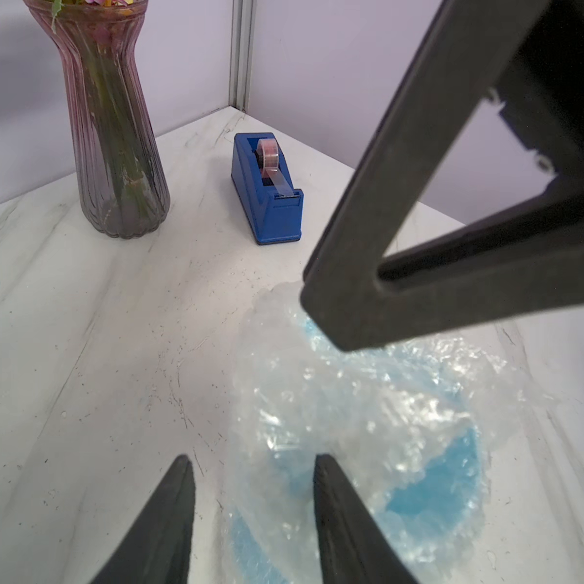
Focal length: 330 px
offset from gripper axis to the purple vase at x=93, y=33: left 0.131 m, then up 0.139 m
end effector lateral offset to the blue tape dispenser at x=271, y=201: right 0.013 m
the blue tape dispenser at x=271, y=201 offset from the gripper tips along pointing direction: 0.323 m
